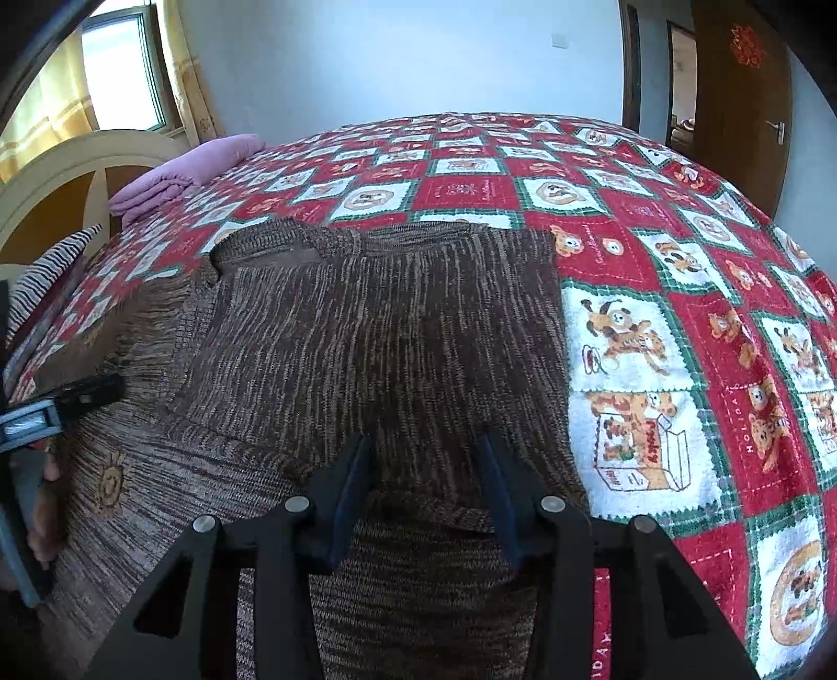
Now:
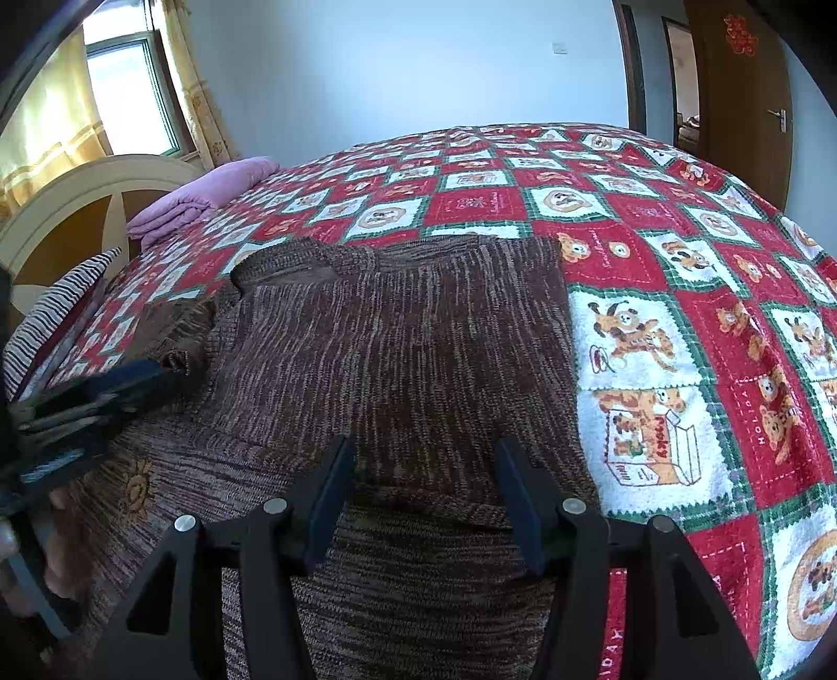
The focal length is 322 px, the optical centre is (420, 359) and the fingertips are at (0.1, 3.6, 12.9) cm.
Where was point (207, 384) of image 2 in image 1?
[182, 371]
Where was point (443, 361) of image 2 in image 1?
[432, 357]
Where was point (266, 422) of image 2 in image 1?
[245, 415]
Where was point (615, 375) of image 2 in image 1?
[608, 377]
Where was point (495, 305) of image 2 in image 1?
[486, 298]
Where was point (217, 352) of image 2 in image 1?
[193, 336]
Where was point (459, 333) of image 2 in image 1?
[448, 327]
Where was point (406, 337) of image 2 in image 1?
[393, 329]
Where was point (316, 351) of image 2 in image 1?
[298, 339]
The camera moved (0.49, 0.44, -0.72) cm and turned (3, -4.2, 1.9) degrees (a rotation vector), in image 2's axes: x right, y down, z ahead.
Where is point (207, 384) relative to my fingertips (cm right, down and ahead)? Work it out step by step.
Same point in image 1: (182, 371)
Lens distortion: too large to triangulate
Depth by eye ≈ 18.2 cm
Right of the camera ≈ -14.3 cm
Down from the camera ≈ 1.7 cm
Offset = (right, down, depth) - fingertips = (-14.3, 1.7, 18.2) - (0.1, 3.6, 12.9) = (-14.4, -1.9, 5.3) cm
Between the fingers? no
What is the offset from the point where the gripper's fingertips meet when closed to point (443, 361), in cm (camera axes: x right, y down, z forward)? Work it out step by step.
Same point in image 1: (432, 357)
Lens distortion: small
Corrected for the turn = (432, 357) rotated by (-3, 4.2, -1.9) degrees = (456, 373)
Shift in x = 456 - 443 = 13 px
Pixels from centre = 456 - 420 = 36 px
Depth = (focal length · move right - pixels from centre · move ahead) / shift = (322 · 0.49 - 36 · (-0.72)) / 13 = (157.78 - (-25.92)) / 13 = 183.7 / 13 = 14.1 cm
Right of the camera = (x - centre x) · depth / focal length = (443 - 420) · 14.1 / 322 = 1.0 cm
Down from the camera = (y - centre y) · depth / focal length = (361 - 359) · 14.1 / 322 = 0.1 cm
Offset = (right, down, depth) - fingertips = (1.0, 0.1, 14.1) - (0.1, 3.6, 12.9) = (0.9, -3.5, 1.2) cm
Between the fingers? no
